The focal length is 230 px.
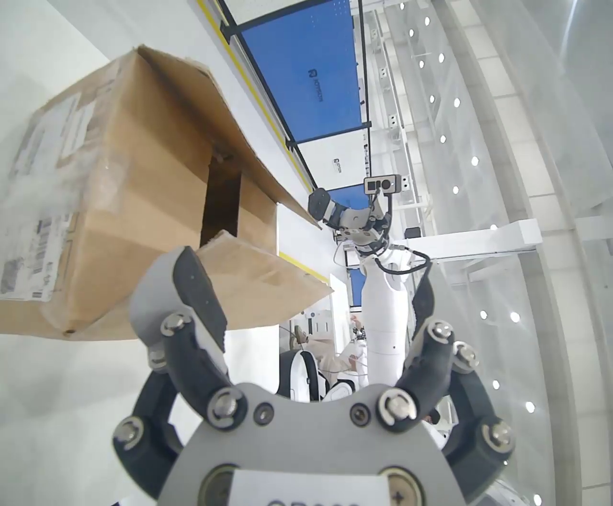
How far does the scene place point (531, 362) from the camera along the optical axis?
3859 millimetres

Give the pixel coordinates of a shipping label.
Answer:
(43, 191)

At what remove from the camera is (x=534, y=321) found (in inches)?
153.18

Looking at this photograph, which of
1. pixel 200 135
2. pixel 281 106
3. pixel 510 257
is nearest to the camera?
pixel 200 135

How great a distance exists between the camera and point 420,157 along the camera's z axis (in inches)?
224.44

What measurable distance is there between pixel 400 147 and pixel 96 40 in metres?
5.626

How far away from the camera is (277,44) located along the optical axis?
2060mm

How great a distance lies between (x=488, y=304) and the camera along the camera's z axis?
4.984 meters

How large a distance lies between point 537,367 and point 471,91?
17.014 feet

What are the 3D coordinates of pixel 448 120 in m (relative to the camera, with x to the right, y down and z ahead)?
(2.993, -2.937, 4.876)

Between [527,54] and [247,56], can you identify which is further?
[527,54]

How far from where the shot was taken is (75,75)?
262 millimetres

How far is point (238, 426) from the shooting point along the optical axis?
0.182 feet

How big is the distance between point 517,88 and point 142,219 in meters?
5.667

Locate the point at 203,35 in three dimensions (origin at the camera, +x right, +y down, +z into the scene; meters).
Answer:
(-0.819, -1.640, 1.607)

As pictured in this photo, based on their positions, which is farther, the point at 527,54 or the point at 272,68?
the point at 527,54

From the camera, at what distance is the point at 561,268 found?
342.4cm

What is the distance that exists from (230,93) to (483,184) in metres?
4.857
